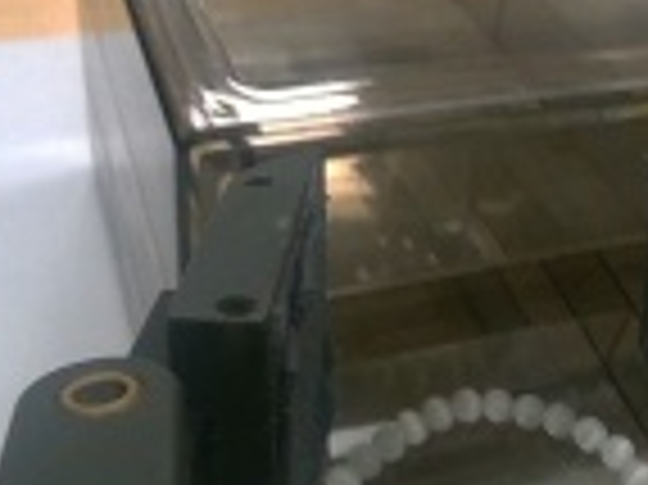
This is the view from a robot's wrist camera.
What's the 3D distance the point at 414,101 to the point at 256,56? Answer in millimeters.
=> 24mm.
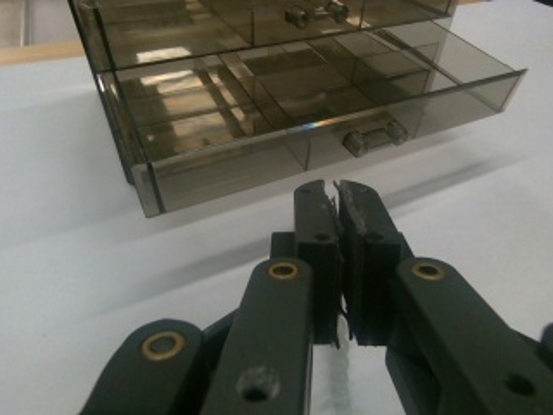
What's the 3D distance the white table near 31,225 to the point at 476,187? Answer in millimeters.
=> 261mm.
